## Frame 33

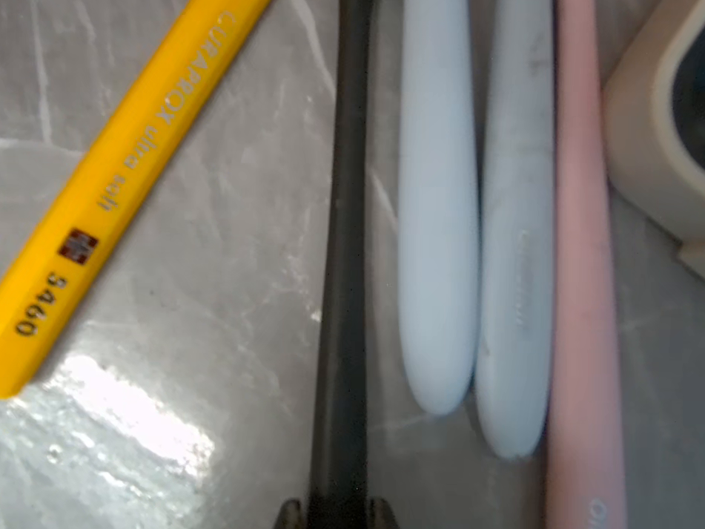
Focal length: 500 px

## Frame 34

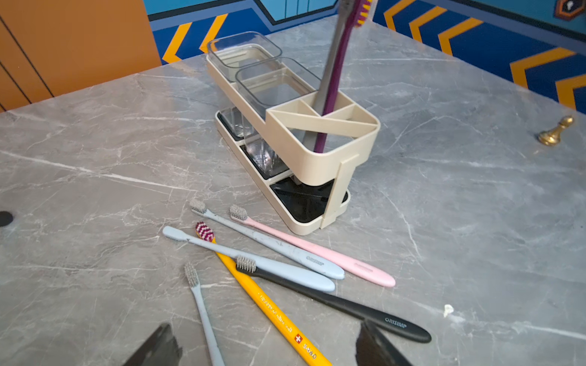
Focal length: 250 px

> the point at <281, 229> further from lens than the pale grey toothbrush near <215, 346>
yes
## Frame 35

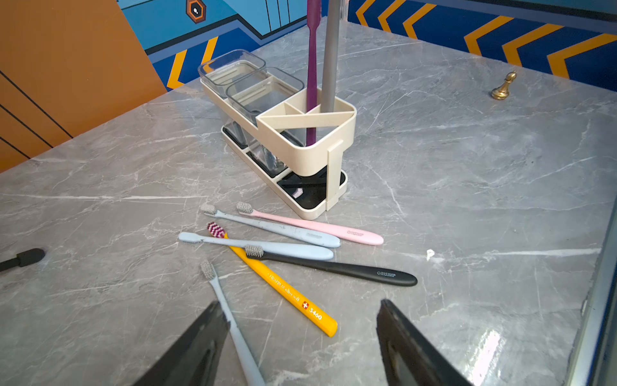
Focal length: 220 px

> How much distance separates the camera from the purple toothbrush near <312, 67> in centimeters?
22.4 cm
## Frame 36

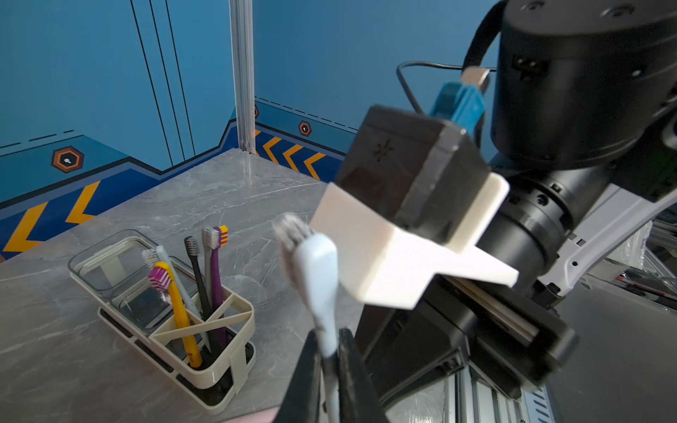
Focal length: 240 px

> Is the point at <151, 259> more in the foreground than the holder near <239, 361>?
yes
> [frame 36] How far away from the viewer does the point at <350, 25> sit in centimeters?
56.9 cm
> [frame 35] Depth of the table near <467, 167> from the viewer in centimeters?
30.4 cm
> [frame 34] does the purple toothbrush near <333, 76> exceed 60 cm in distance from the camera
no
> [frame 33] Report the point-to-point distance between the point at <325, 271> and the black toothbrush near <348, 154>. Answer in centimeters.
2.2 cm
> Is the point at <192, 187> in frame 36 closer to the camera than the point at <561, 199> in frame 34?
no
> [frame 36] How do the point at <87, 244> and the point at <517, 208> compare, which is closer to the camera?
the point at <517, 208>
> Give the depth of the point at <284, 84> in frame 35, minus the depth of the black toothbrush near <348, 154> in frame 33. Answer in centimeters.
18.3 cm
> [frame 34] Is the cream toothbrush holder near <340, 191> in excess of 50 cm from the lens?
no
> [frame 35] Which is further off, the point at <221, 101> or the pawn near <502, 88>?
the pawn near <502, 88>
